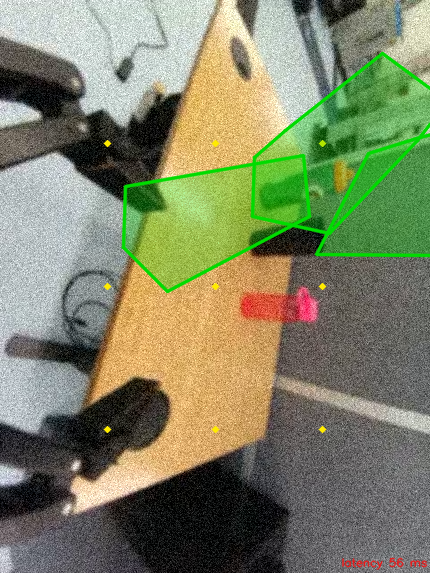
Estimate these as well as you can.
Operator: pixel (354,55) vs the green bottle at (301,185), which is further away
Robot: pixel (354,55)
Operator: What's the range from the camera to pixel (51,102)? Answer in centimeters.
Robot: 10.1
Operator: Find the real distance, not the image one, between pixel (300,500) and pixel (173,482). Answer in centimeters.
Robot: 38.0
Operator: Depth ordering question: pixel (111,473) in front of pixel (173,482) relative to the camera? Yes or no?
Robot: yes
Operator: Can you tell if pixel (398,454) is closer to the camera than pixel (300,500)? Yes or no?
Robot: yes
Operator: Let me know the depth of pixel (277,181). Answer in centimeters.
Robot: 59.1
